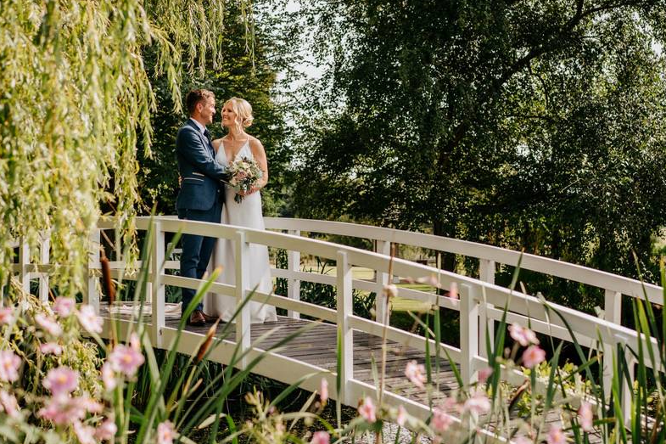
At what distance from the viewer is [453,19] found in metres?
13.2

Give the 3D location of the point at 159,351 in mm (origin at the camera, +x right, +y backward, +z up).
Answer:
(-1779, -8543, -1335)

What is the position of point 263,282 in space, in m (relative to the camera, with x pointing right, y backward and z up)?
(-0.60, -7.18, -0.52)

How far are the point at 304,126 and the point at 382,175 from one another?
7.33 ft

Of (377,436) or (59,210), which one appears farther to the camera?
(59,210)

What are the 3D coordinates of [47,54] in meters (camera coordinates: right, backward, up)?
(-1.21, -3.55, 0.71)

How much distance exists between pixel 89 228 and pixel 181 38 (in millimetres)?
4223

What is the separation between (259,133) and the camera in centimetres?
1791

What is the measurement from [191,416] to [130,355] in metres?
6.18

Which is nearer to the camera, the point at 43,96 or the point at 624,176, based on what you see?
the point at 43,96

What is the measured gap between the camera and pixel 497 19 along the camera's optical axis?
12765 mm

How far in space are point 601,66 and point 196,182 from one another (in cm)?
942

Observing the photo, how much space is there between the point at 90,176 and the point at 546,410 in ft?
7.44

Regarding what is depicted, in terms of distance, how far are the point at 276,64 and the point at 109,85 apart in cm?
1384

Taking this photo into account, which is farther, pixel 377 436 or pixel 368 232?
pixel 368 232

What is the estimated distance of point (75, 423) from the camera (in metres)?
1.95

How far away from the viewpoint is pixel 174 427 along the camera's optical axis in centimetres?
228

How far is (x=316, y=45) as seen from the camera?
1530 cm

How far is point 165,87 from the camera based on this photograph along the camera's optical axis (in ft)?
47.6

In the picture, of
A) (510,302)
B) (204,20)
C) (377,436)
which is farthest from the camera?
(204,20)

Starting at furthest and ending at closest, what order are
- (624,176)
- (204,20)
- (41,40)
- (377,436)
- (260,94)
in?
1. (260,94)
2. (624,176)
3. (204,20)
4. (41,40)
5. (377,436)

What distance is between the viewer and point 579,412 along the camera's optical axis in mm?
2526

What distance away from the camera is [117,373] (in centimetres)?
216
